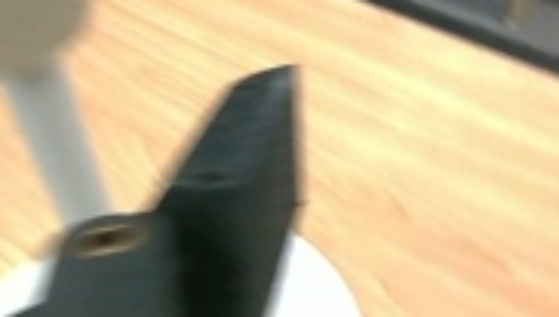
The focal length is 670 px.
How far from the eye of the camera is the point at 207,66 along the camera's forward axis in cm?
54.1

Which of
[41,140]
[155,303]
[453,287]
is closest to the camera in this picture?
[155,303]

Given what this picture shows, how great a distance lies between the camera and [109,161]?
47.5 centimetres

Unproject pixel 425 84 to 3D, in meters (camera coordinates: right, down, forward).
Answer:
(0.113, -0.057, 0.508)

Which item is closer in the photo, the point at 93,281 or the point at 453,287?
the point at 93,281

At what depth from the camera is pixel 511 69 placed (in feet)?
1.677

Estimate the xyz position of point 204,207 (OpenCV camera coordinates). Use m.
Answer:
(-0.007, 0.005, 0.073)

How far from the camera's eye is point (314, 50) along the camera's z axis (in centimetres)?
54.8

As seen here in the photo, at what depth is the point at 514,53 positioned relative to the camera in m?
1.569

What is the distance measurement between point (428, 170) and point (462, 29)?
129.7 centimetres

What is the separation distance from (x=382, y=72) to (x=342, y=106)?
52mm

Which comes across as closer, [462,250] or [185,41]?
[462,250]

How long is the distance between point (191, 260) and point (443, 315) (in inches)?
12.52

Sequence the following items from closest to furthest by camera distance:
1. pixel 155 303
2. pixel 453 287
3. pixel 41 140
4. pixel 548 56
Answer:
pixel 155 303
pixel 41 140
pixel 453 287
pixel 548 56

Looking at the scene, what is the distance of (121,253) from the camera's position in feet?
0.226

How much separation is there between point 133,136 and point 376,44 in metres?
0.204

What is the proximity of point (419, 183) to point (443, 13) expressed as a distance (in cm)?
136.1

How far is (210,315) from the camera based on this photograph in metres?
0.079

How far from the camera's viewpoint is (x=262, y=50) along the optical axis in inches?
21.74

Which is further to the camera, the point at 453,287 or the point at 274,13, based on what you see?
the point at 274,13

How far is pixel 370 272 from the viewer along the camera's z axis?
393 millimetres

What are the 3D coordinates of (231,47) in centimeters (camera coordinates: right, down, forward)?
(-3.7, -9.1, 55.7)

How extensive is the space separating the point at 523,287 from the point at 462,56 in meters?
0.219
